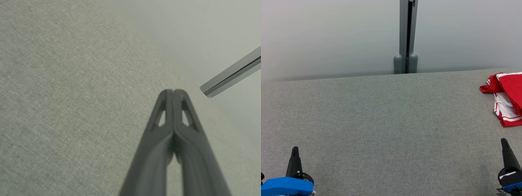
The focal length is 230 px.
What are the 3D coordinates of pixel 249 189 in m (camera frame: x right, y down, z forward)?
(0.186, 0.147, 0.341)

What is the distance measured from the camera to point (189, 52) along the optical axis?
714mm

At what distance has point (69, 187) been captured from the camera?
19.1cm

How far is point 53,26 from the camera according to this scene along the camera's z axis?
268 millimetres

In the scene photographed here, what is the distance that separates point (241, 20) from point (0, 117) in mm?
630

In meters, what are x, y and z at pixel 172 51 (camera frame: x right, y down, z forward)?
(0.136, -0.152, 0.732)

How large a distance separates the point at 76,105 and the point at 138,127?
0.07 meters

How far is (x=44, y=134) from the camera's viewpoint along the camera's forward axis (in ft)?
0.66

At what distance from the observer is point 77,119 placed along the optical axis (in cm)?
22.3

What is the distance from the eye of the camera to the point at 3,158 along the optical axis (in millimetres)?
176

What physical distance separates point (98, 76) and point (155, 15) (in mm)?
492

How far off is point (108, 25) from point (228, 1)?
0.42m

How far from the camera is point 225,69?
2.307 feet

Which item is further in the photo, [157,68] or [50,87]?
[157,68]

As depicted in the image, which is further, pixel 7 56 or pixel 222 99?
pixel 222 99

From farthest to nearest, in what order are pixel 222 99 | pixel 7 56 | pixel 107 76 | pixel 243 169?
pixel 222 99 → pixel 243 169 → pixel 107 76 → pixel 7 56

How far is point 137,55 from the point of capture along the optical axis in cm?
35.0

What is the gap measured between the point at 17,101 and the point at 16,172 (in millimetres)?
55

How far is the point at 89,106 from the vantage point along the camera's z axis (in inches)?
9.38

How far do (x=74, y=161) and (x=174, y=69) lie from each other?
0.27 m

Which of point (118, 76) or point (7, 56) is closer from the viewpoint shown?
point (7, 56)

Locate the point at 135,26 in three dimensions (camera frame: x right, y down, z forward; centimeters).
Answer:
(0.9, -12.8, 40.9)

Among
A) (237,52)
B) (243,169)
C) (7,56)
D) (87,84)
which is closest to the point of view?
(7,56)
